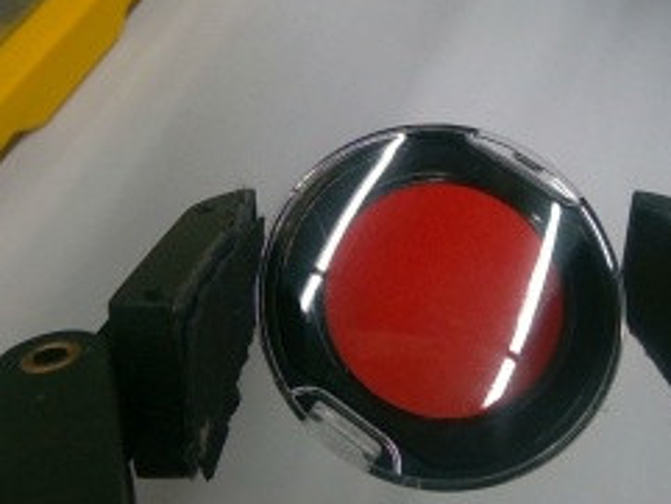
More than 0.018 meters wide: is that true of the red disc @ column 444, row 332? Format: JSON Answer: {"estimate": true}
